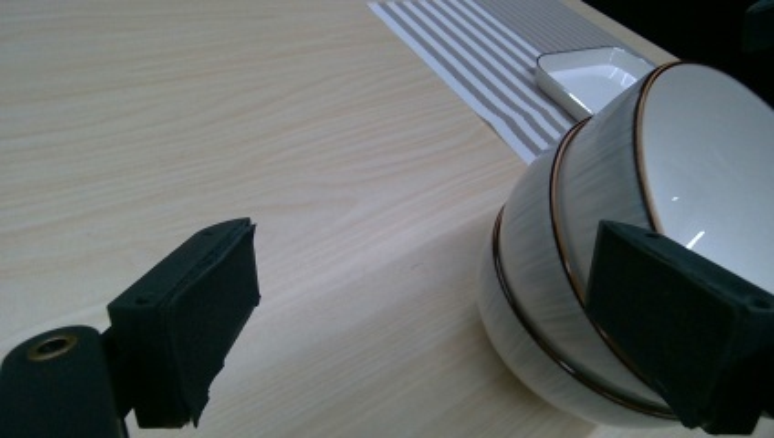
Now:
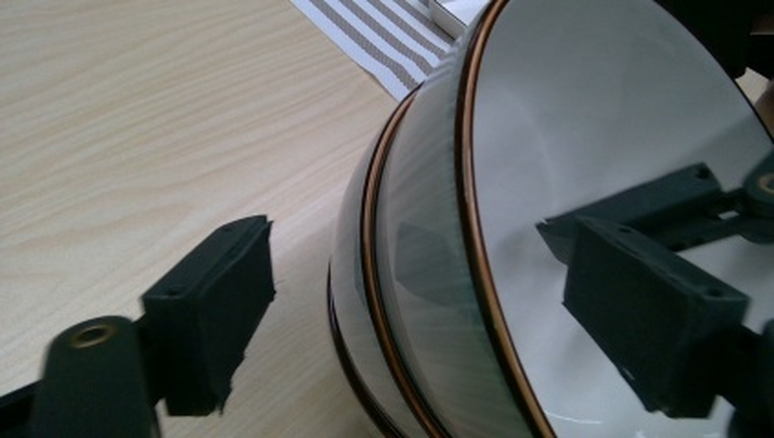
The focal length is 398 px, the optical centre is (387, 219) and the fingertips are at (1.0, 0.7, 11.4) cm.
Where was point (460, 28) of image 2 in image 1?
[562, 92]
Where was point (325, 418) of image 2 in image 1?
[457, 363]
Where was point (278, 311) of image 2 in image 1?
[419, 284]
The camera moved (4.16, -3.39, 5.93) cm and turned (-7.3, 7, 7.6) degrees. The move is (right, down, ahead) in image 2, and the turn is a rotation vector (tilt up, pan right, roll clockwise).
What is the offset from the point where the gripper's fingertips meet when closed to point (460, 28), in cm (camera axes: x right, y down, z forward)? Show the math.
Same point in image 1: (562, 92)
Lens distortion: small
Without the rotation = (562, 92) rotated by (7.3, -7, -7.6) degrees = (493, 21)
Shift in x = 493 - 460 = 33 px
Pixels from centre = 493 - 387 = 106 px
Depth = (focal length × move right - pixels from centre × move ahead) / shift = (398 × 4.16 - 106 × 5.93) / 33 = (1655.68 - 628.58) / 33 = 1027.1 / 33 = 31.1 cm
Right of the camera = (x - centre x) × depth / focal length = (460 - 387) × 31.1 / 398 = 5.7 cm
Down from the camera = (y - centre y) × depth / focal length = (28 - 219) × 31.1 / 398 = -14.9 cm
From the fingertips = (right, down, depth) - fingertips = (5.7, -14.9, 31.1) - (1.0, 0.7, 11.4) = (4.7, -15.6, 19.7) cm
If I closed now, would that point be between the fingertips? no
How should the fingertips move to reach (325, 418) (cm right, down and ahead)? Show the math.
Same point in image 1: (457, 363)
Lens distortion: small
Without the rotation = (457, 363) rotated by (7.3, -7, -7.6) degrees = (420, 299)
Shift in y = 299 - 418 = -119 px
Pixels from centre = 299 - 219 = 80 px
Depth = (focal length × move down - pixels from centre × move ahead) / shift = (398 × (-3.39) - 80 × 5.93) / (-119) = (-1349.22 - 474.4) / (-119) = -1823.62 / (-119) = 15.3 cm
Right of the camera = (x - centre x) × depth / focal length = (325 - 387) × 15.3 / 398 = -2.4 cm
Down from the camera = (y - centre y) × depth / focal length = (418 - 219) × 15.3 / 398 = 7.7 cm
From the fingertips = (right, down, depth) - fingertips = (-2.4, 7.7, 15.3) - (1.0, 0.7, 11.4) = (-3.4, 7.0, 3.9) cm
If I closed now, would that point be between the fingertips? no
